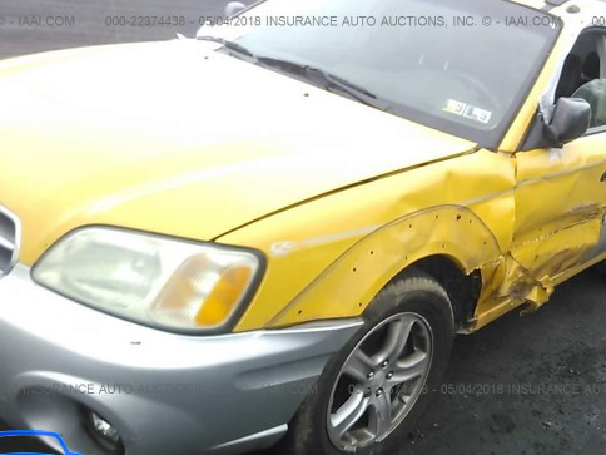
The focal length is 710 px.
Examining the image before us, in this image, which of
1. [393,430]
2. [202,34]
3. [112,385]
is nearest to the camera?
[112,385]

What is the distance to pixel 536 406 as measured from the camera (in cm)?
323

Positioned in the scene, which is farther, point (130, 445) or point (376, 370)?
point (376, 370)

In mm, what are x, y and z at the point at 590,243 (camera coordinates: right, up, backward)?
(1498, -85, -3616)

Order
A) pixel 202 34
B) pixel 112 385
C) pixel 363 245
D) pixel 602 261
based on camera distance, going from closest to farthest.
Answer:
pixel 112 385
pixel 363 245
pixel 202 34
pixel 602 261

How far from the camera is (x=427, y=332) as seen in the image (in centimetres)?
264

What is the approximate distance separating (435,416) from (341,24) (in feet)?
6.25

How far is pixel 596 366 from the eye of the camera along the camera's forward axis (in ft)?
12.0

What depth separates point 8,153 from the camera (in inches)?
89.5

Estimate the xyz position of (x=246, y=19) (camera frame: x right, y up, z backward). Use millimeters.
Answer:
(-302, 1110, -3821)

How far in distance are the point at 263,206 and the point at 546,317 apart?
264 cm

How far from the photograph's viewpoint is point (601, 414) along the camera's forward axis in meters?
3.24

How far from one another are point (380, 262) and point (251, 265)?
47cm

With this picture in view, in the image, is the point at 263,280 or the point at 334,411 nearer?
the point at 263,280

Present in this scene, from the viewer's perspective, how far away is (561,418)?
10.4 feet

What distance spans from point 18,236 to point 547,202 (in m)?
2.12

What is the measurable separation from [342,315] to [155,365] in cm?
59

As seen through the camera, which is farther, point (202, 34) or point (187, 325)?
point (202, 34)

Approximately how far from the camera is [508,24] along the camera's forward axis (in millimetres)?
3204

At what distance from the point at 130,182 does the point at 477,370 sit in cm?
205

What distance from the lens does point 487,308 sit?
9.95 feet

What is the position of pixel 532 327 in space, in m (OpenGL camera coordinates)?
(1.31, -0.57, -3.96)

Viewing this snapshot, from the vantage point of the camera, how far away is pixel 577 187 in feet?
10.5
